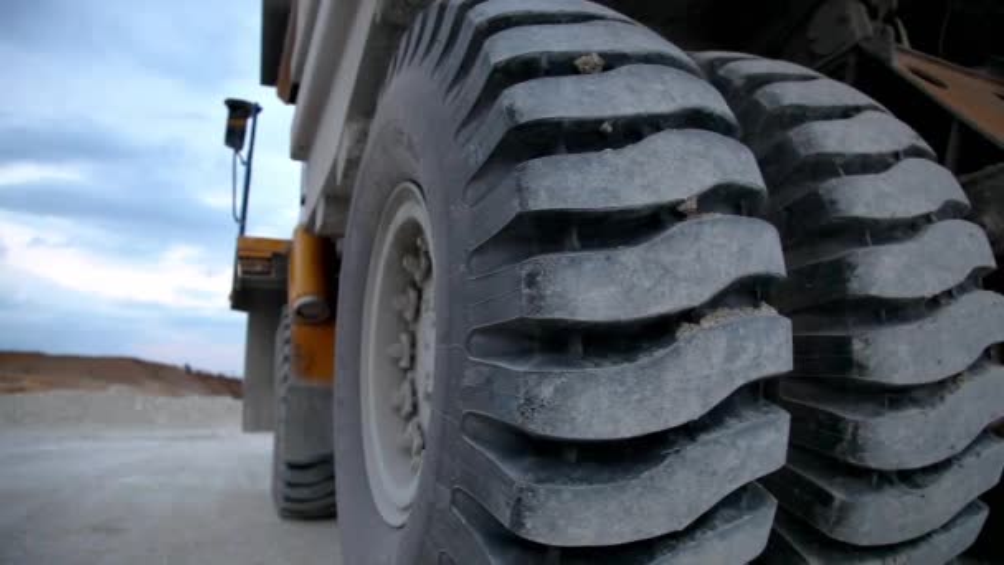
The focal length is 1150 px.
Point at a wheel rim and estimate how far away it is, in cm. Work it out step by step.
Position in the image: (397, 352)
Opposite edges: (390, 524), (403, 184)
Apparent size = √((403 - 390)² + (524 - 184)²) = 340 px
Physical size ≈ 94.0 cm
Depth = focal length · physical size / apparent size = 1150 · 94.0 / 340 = 317.9 cm
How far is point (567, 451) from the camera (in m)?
2.236
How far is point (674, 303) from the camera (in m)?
2.249
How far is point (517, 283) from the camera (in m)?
2.258
